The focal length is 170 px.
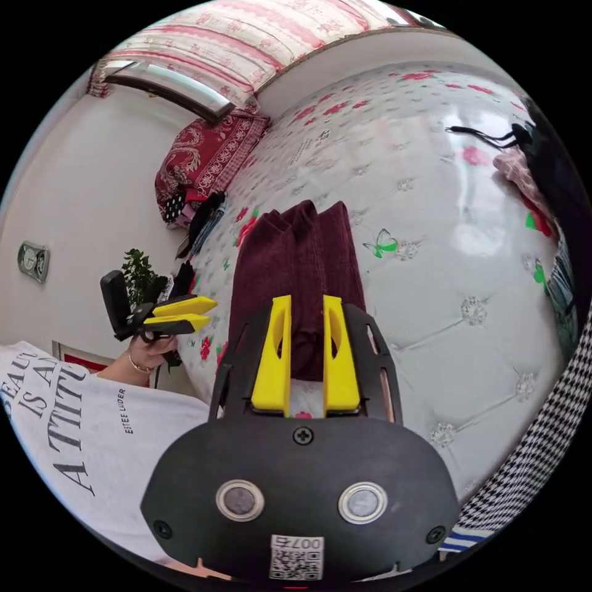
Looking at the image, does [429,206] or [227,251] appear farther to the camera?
[227,251]

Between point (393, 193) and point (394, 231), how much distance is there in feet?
0.28

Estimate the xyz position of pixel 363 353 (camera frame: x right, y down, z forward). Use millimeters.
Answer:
(32, 24, 76)

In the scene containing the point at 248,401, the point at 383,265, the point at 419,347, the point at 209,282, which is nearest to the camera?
the point at 248,401

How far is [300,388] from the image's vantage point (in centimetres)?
24.7

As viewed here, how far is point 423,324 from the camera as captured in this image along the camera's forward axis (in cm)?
16.7

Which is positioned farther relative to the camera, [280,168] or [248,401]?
[280,168]

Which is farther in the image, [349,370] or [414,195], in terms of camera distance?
[414,195]

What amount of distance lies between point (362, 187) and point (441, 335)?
0.29 metres

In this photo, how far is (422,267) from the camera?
0.18 m

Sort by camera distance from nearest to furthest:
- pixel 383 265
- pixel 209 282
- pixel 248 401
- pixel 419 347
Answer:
pixel 248 401, pixel 419 347, pixel 383 265, pixel 209 282

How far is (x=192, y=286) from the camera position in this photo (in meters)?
0.81

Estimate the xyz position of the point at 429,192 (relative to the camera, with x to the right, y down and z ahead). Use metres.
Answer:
(0.210, -0.171, 0.190)

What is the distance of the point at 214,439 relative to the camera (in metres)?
0.04

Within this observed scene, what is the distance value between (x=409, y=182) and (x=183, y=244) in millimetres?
1448

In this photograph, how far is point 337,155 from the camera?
1.204 ft

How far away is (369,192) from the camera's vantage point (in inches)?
10.50

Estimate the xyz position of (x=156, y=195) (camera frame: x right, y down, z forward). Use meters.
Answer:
(-1.273, -0.966, 1.095)

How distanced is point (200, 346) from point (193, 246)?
0.68 metres

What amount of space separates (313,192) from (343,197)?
107mm

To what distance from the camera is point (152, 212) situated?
1125 mm

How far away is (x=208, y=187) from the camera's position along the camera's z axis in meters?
0.99

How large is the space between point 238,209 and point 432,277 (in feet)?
2.58
